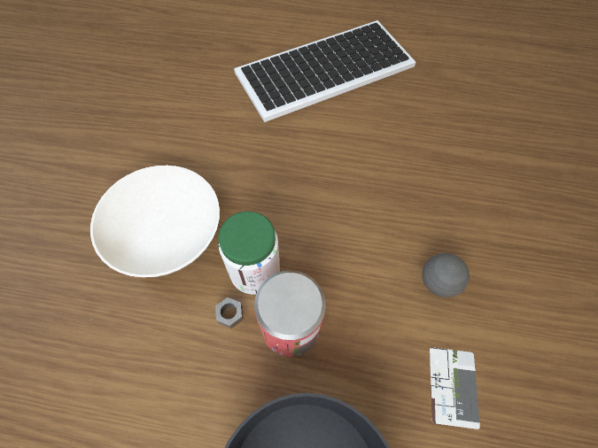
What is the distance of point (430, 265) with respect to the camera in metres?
0.492

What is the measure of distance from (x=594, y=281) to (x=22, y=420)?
74.1 centimetres

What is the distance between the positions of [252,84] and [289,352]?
456 mm

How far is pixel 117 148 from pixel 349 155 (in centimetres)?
37.5

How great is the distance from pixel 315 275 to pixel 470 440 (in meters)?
0.261

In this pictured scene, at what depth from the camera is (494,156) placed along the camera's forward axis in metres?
0.629

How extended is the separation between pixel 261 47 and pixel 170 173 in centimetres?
33.8

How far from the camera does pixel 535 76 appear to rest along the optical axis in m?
0.715

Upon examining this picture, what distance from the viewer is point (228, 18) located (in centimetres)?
78.2

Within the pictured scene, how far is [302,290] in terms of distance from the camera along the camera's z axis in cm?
40.4

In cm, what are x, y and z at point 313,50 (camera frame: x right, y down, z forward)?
(2.6, -31.6, 71.7)

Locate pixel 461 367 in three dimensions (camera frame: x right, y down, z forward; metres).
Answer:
(0.198, 0.176, 0.474)

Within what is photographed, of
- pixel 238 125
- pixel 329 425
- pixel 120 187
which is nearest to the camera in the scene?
pixel 329 425

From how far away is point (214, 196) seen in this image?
53.4 centimetres

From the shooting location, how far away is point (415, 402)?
0.456 meters

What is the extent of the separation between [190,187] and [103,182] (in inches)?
5.78

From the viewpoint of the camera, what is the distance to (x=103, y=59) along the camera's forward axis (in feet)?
2.368

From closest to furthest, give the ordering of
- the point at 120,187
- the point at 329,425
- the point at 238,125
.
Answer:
the point at 329,425, the point at 120,187, the point at 238,125

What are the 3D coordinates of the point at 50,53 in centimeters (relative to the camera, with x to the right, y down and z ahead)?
(-46.7, -32.1, 72.8)

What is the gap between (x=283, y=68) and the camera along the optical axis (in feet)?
2.273

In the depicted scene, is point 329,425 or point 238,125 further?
point 238,125
